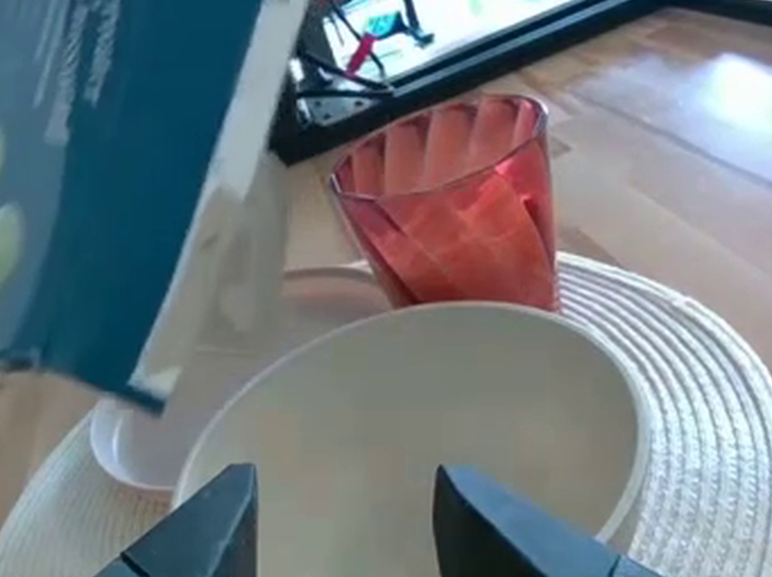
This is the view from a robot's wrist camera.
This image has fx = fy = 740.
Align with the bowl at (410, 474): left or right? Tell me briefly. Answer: From what I can see, right.
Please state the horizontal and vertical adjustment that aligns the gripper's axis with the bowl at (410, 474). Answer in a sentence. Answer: It's 3.4cm right and 7.9cm down.
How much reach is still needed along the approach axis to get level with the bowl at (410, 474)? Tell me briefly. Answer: About 16.3cm along the axis.
